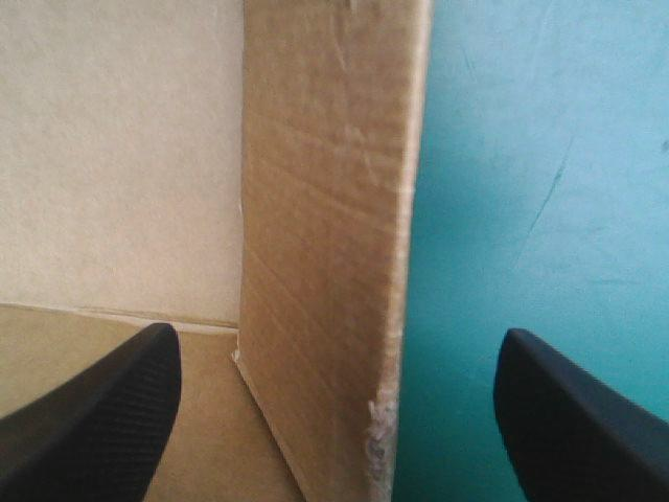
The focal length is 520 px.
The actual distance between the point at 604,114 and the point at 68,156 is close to 21.2 cm.
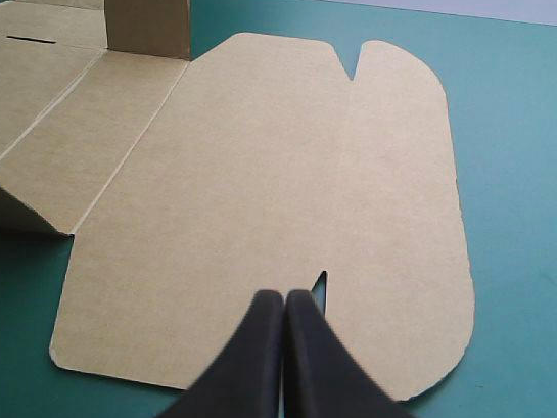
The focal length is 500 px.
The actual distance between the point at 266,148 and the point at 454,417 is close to 26.0 cm.
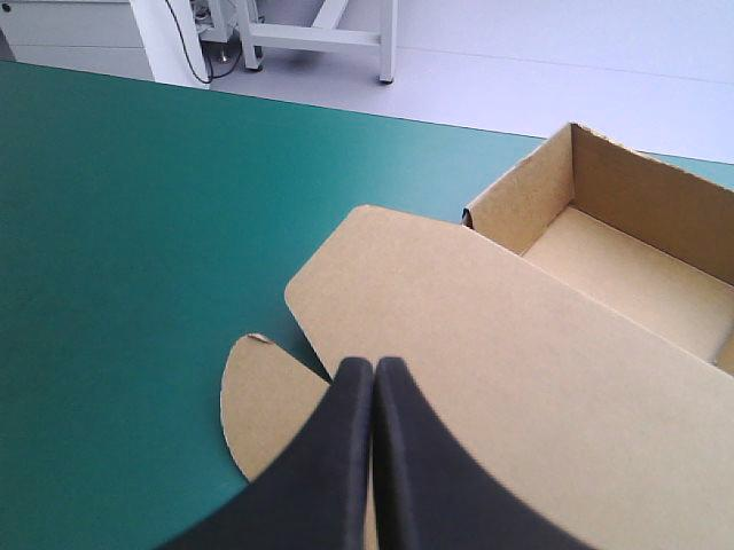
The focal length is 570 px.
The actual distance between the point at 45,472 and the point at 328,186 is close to 40.7 cm.
